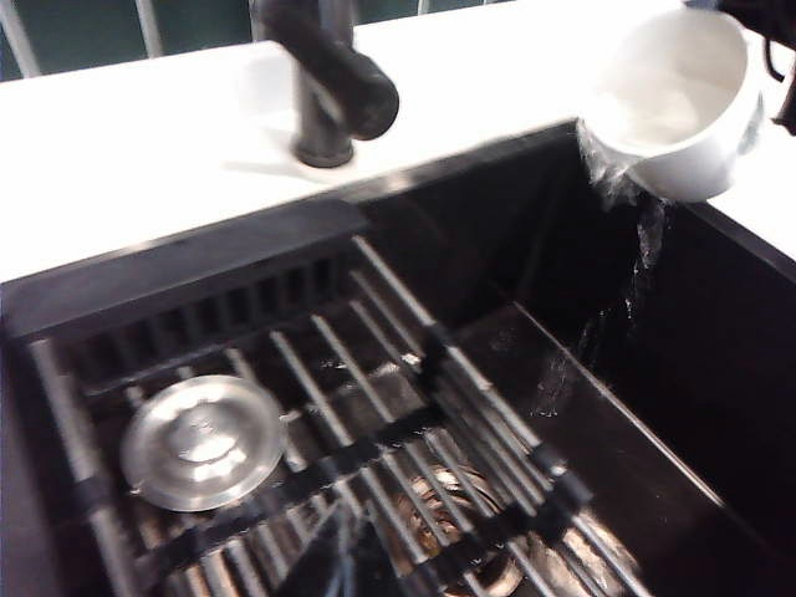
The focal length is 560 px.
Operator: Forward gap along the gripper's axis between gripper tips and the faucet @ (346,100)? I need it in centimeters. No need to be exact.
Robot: 28
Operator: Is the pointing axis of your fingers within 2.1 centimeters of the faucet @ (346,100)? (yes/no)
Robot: no
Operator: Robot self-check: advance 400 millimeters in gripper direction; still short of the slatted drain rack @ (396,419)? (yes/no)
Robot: no
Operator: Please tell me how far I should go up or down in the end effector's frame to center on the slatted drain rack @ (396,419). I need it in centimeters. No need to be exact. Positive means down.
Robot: 16
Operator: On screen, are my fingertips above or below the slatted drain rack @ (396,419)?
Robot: below
